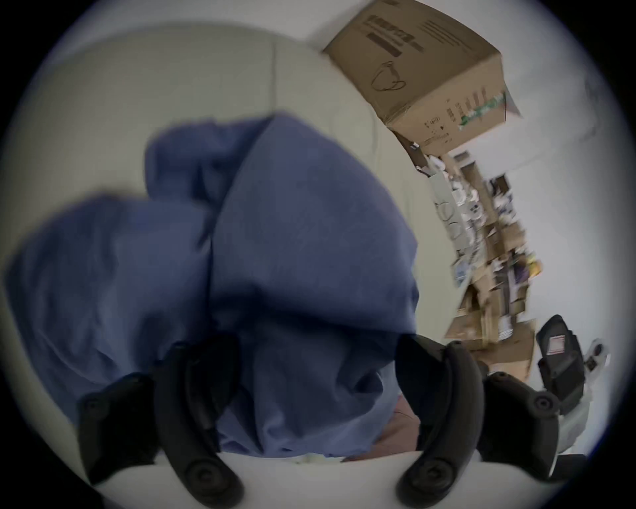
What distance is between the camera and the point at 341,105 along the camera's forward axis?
0.297 meters

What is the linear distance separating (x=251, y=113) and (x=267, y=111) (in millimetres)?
24

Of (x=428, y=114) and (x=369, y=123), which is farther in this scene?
(x=428, y=114)

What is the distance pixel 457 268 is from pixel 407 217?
340 millimetres

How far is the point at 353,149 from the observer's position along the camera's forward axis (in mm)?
265

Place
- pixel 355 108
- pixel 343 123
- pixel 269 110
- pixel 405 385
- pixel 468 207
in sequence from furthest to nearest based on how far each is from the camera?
pixel 468 207, pixel 355 108, pixel 343 123, pixel 269 110, pixel 405 385

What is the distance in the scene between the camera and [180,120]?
0.113 metres

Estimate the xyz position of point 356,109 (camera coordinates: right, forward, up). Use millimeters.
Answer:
(87, 337, 330)

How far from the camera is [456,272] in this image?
484 mm

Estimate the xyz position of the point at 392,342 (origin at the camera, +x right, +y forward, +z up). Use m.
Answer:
(0.043, 0.098, -0.051)

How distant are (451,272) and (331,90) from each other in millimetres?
565

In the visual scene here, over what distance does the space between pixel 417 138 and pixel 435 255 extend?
0.504 metres

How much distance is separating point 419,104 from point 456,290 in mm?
575

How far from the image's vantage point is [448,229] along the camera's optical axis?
0.514 metres

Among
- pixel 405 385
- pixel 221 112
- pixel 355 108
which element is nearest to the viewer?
pixel 405 385

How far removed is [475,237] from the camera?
0.615 meters

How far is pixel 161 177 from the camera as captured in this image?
0.315ft

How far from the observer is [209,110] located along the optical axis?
133 mm

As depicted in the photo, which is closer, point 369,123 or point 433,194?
point 369,123

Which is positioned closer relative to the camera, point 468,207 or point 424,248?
point 424,248

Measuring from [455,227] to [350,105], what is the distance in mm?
477

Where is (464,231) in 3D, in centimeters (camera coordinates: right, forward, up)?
(48.3, 49.9, 7.9)

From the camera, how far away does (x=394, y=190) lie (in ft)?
1.053
